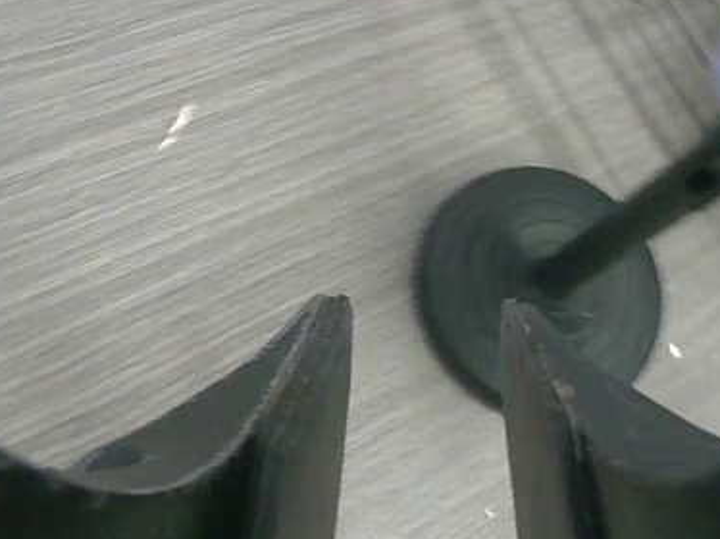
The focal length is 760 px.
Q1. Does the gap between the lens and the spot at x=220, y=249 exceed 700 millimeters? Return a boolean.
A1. false

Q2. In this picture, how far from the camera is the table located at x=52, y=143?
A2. The table located at x=52, y=143 is at a depth of 310 millimeters.

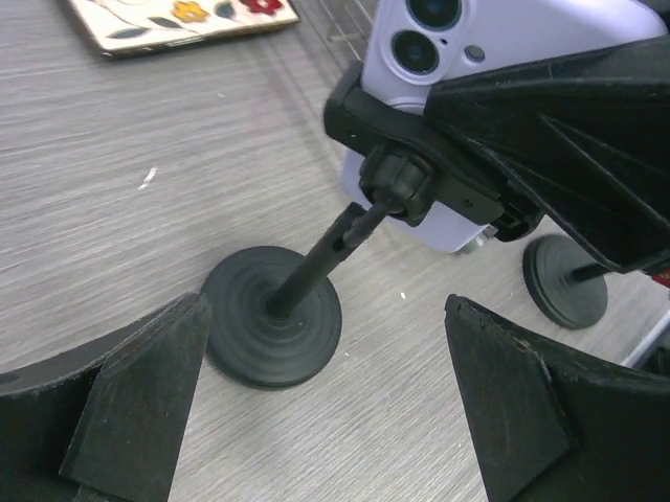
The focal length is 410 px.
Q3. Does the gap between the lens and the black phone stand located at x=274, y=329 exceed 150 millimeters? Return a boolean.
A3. true

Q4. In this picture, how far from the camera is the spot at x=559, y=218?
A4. The spot at x=559, y=218 is at a depth of 125 millimeters.

